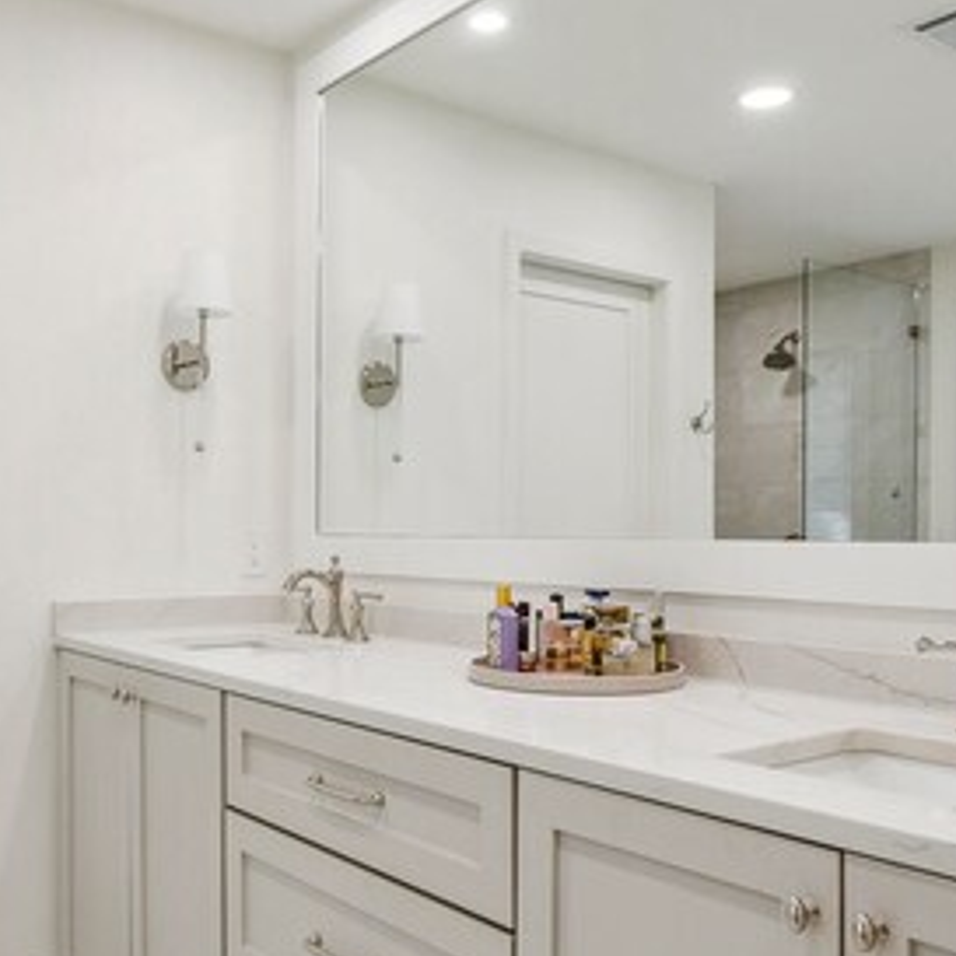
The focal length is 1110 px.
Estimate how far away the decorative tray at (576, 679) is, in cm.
176.5
